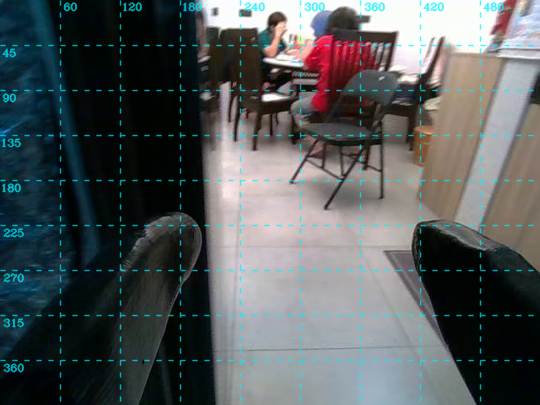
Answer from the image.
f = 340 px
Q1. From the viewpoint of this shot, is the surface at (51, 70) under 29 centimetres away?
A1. yes

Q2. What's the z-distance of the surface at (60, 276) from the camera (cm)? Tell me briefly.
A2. The depth is 20 centimetres.

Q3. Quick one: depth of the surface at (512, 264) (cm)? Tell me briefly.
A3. Roughly 7 centimetres from the viewpoint.

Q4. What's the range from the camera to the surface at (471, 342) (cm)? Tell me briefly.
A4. 8 centimetres or so.

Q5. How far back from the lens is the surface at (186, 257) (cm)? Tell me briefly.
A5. Depth: 10 centimetres.

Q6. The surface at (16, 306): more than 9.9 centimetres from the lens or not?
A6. yes

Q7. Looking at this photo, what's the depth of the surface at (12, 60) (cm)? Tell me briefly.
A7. Roughly 15 centimetres.

